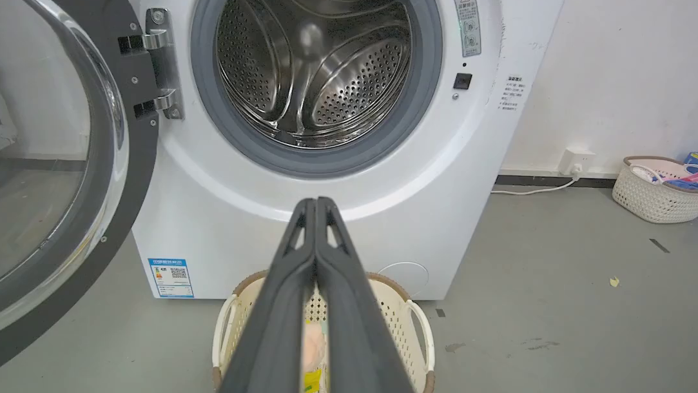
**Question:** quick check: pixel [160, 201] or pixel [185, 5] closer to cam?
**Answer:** Pixel [185, 5]

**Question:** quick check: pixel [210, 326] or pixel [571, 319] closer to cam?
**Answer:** Pixel [210, 326]

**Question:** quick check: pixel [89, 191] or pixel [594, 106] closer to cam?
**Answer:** Pixel [89, 191]

